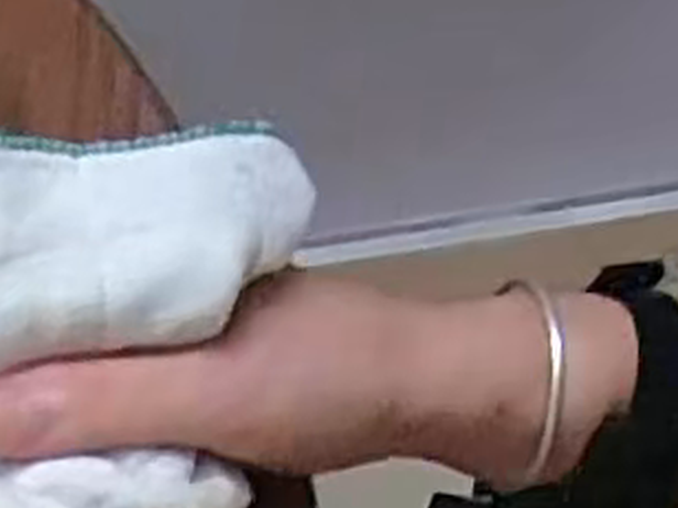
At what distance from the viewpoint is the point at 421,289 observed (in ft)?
3.847

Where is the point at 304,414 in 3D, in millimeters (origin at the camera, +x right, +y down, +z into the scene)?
(-8, 39, 327)

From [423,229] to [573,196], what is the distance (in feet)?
0.435

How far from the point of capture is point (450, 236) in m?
1.154

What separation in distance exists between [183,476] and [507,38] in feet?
2.119

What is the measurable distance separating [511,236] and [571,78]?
20.9cm

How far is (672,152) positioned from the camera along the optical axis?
1.095 m

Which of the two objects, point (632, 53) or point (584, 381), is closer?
point (584, 381)

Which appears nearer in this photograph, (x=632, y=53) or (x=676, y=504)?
(x=676, y=504)

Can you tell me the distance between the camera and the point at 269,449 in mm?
330

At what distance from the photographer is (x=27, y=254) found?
30.3cm

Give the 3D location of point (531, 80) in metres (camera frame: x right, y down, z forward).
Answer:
(0.134, -0.121, 0.966)

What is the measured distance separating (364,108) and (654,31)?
0.203m

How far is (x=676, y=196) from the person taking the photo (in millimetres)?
1151

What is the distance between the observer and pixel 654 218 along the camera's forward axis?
1162 mm

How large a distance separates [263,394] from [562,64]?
0.676 m

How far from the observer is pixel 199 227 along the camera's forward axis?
31.2 centimetres

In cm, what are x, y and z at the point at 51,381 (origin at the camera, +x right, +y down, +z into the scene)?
(-6.6, 2.9, 30.8)

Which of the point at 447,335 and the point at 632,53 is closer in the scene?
the point at 447,335

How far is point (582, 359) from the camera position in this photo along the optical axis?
1.218ft

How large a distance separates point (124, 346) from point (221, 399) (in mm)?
26

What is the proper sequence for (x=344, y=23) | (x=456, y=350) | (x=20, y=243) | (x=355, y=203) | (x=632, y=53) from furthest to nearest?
(x=355, y=203), (x=632, y=53), (x=344, y=23), (x=456, y=350), (x=20, y=243)

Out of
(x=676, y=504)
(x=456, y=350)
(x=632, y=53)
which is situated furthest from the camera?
(x=632, y=53)
